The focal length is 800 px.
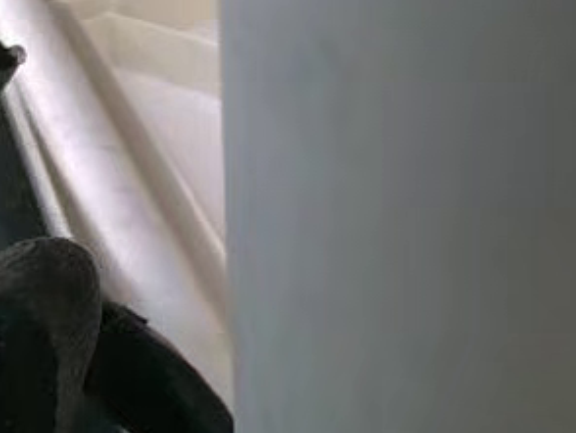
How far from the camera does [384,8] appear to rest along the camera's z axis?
0.049 metres

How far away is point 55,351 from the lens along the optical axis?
8.1 cm

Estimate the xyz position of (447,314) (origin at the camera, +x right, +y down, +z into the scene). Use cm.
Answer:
(0.9, 0.6, 4.8)

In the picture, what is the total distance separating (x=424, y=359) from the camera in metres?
0.050

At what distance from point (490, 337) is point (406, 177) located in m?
0.011

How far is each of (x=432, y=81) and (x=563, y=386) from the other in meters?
0.020

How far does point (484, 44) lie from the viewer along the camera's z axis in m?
0.045

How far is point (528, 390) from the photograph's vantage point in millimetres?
49

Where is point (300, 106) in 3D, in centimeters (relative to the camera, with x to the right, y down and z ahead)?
(0.1, -0.8, 5.5)

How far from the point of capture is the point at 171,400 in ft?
0.560

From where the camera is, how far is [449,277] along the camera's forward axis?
4.8cm

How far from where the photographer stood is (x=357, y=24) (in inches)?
1.99

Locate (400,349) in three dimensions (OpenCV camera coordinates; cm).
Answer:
(0.7, 0.8, 5.0)

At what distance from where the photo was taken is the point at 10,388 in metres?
0.070
